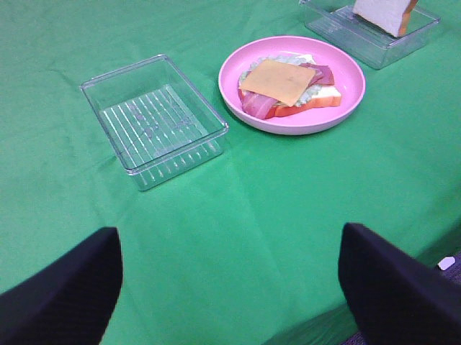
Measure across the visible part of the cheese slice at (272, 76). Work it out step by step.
Physical span ≈ 8.3 cm
Edge pixels: (253, 70), (304, 88)
Span in the image = √((304 - 253)² + (88 - 70)²) = 54 px
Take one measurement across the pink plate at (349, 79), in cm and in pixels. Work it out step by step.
Physical span ≈ 20.7 cm
Edge pixels: (219, 85), (364, 85)
Span in the image = 364 - 219 = 145 px
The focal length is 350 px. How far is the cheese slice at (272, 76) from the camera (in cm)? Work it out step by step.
Depth = focal length · physical span / span in the image = 350 · 8.3 / 54 = 53.8 cm
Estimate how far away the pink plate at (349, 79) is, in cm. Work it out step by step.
Depth = focal length · physical span / span in the image = 350 · 20.7 / 145 = 50.0 cm
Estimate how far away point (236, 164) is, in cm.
45.8
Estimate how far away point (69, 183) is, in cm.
44.7
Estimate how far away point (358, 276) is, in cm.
10.6
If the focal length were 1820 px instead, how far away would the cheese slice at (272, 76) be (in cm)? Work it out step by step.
Depth = focal length · physical span / span in the image = 1820 · 8.3 / 54 = 279.7 cm
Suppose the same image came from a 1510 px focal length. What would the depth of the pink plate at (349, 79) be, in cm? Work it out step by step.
Depth = focal length · physical span / span in the image = 1510 · 20.7 / 145 = 215.6 cm
